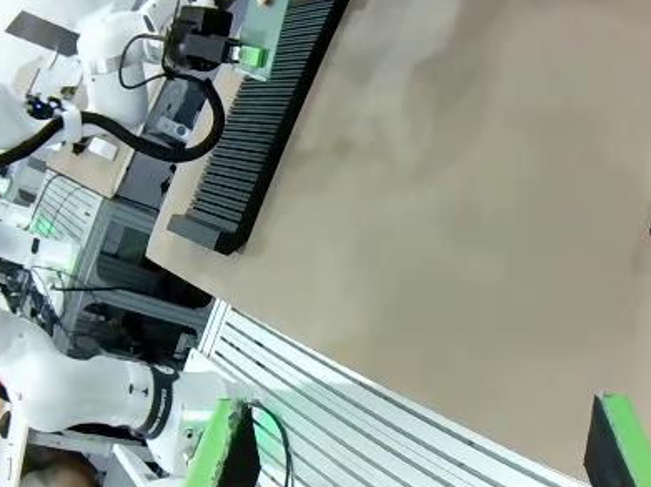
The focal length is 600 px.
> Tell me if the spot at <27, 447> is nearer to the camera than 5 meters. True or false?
true
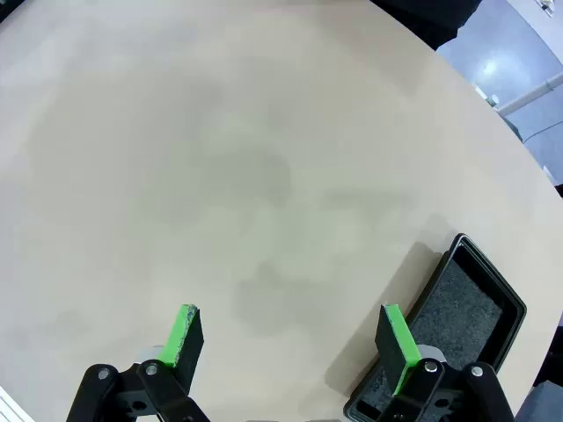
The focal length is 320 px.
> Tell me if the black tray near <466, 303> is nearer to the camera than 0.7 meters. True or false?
true
